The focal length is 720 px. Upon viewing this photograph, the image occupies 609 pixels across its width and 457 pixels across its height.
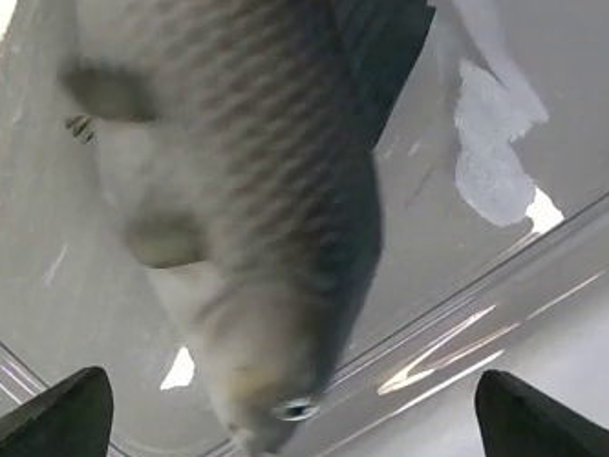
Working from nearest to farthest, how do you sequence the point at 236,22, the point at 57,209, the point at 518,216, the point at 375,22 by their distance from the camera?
the point at 236,22 < the point at 375,22 < the point at 57,209 < the point at 518,216

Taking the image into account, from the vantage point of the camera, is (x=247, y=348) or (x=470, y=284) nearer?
(x=247, y=348)

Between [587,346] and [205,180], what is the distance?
155 mm

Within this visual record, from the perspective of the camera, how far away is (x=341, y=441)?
0.759 feet

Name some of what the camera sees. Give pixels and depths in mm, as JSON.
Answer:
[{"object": "grey fish", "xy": [235, 127], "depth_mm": 137}]

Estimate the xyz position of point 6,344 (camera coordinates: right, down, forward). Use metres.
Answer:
(-0.084, 0.033, 0.199)

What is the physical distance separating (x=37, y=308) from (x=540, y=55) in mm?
153

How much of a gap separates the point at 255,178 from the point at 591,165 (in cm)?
11.7

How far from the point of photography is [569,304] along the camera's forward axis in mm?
227

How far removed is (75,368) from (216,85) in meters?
0.11

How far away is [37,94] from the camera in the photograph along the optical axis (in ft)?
0.58

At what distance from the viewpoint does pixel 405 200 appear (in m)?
0.20

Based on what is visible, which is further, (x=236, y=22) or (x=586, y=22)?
(x=586, y=22)

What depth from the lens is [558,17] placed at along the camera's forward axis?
19.2cm

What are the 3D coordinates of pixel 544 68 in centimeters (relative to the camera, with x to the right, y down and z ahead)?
(6.5, -4.3, 19.6)

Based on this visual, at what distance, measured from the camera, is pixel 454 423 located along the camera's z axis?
237mm

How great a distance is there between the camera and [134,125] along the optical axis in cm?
14.0

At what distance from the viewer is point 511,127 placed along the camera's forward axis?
0.20 m
